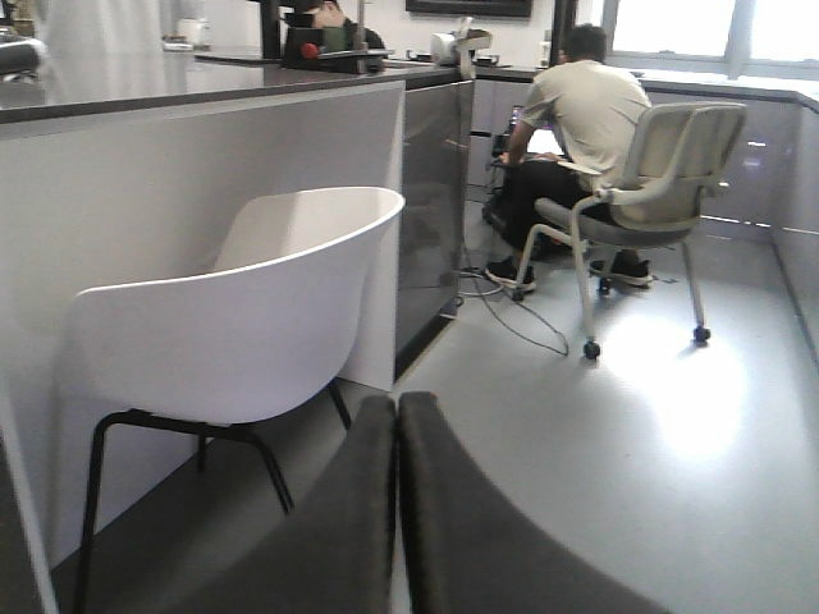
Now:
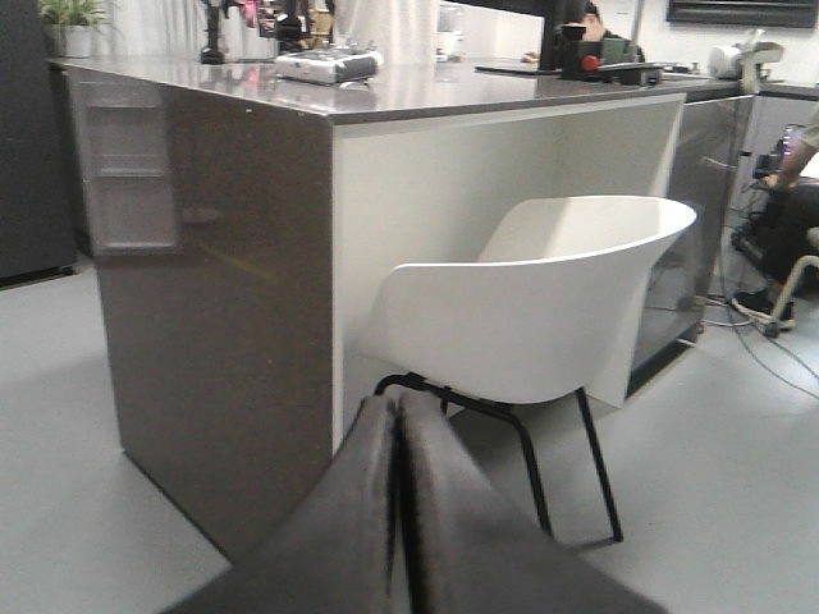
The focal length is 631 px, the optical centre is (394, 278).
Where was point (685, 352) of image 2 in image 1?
[447, 325]
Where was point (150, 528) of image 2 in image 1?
out of view
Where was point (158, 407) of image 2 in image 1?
out of view
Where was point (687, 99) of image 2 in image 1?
[408, 86]
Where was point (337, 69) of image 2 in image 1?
out of view
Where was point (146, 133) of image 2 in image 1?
out of view
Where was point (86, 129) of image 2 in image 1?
out of view
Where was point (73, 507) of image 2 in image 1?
out of view
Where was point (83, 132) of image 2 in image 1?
out of view
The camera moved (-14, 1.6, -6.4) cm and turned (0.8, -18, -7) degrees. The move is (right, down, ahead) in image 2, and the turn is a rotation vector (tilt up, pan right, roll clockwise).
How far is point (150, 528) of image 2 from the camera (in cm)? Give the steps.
In image 1: out of view, so can't triangulate
Depth: about 135.1 cm
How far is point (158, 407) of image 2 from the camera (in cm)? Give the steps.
In image 1: out of view, so can't triangulate
Depth: about 136.3 cm
